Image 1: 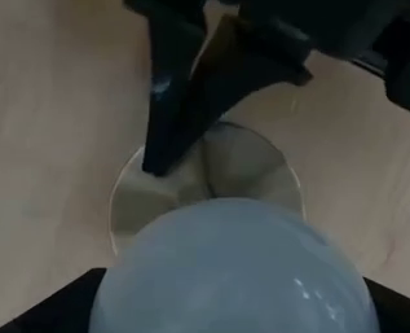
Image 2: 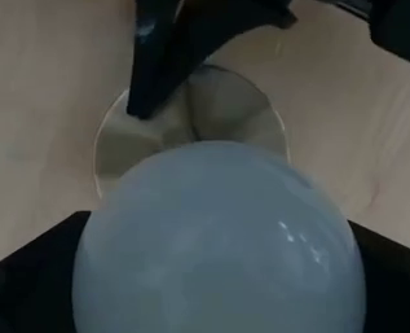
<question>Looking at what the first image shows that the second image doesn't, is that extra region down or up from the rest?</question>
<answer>up</answer>
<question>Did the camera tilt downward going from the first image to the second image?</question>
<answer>yes</answer>
